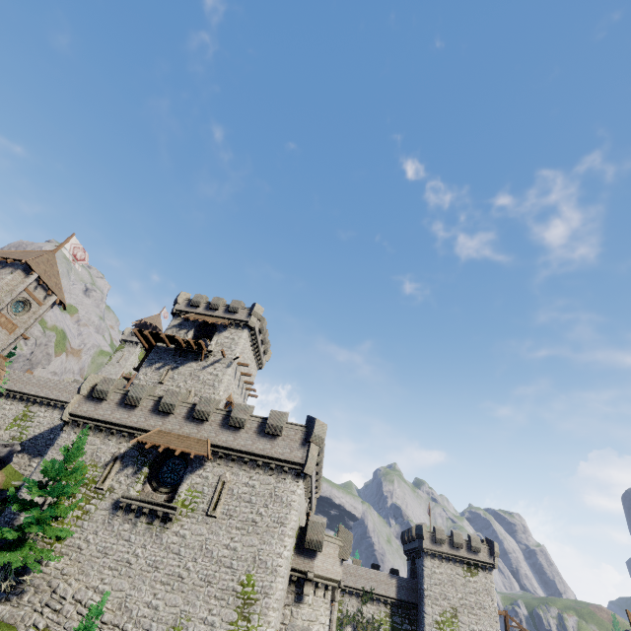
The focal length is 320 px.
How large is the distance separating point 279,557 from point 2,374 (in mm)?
33031

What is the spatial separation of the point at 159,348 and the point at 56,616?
23.3 m

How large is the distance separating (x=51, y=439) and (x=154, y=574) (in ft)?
92.2

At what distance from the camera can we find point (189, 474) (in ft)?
75.7

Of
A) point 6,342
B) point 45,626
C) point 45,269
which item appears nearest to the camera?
point 45,626

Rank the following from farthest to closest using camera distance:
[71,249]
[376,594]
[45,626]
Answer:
[376,594]
[71,249]
[45,626]

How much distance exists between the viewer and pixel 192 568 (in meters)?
19.7

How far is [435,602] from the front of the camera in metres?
42.6

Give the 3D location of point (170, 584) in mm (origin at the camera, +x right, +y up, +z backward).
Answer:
(-8851, -16353, -19203)

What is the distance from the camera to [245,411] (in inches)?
995

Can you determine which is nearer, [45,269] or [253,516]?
[253,516]

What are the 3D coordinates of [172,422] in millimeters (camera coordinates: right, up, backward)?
(-11460, -8545, -25203)

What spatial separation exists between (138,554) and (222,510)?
5.45 m

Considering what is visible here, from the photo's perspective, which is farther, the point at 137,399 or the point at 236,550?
the point at 137,399

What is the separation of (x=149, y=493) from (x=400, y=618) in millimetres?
43259

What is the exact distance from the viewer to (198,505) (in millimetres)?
21875

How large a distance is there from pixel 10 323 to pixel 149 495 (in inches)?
981

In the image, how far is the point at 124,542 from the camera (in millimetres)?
20500

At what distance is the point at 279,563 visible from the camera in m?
19.9

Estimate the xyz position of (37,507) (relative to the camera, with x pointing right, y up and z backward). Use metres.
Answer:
(-15.31, -10.58, -17.41)

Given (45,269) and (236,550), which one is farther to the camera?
(45,269)

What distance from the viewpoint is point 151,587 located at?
62.7 ft

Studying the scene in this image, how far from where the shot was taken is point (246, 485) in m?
22.7
